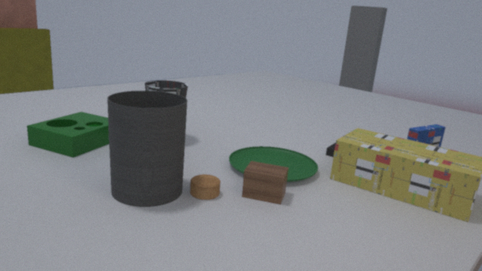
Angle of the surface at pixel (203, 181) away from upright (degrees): 90
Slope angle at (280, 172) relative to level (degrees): 1
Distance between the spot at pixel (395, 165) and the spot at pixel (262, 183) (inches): 7.7
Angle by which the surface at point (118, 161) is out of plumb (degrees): 1
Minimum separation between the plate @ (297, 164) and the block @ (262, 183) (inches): 0.5
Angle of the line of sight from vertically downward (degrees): 72
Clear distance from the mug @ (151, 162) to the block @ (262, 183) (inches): 3.2
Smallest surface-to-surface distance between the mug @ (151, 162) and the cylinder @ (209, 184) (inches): 0.4
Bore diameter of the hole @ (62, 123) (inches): 1.9
